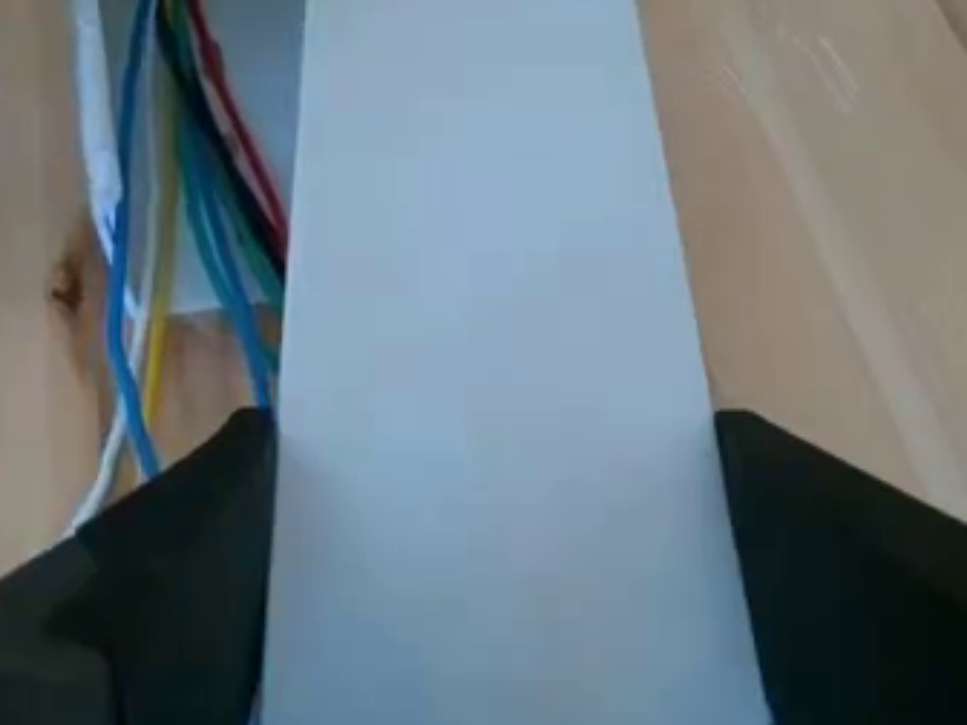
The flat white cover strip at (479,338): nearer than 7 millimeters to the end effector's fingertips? no
